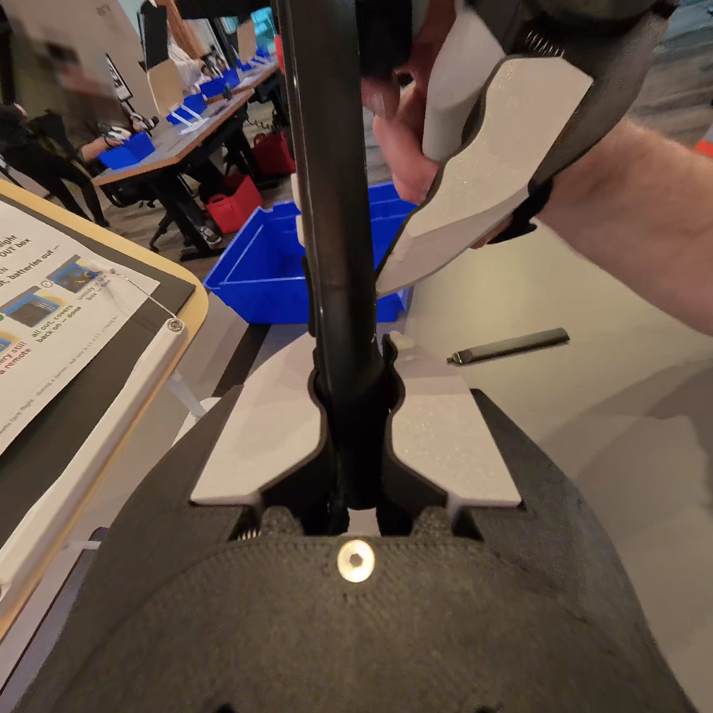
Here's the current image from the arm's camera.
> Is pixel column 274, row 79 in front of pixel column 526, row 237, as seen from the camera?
nope
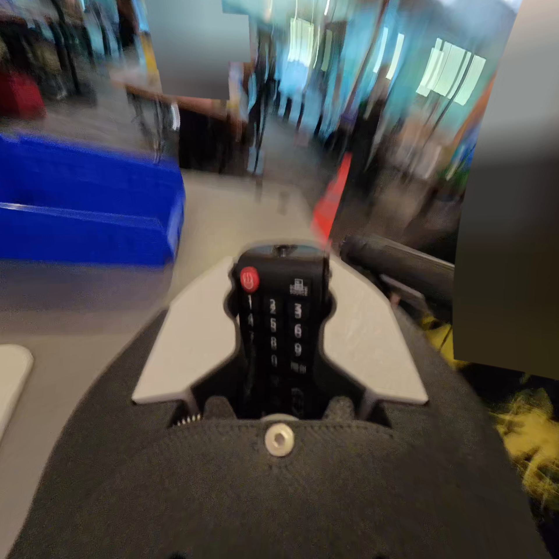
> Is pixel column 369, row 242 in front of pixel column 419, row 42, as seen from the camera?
yep
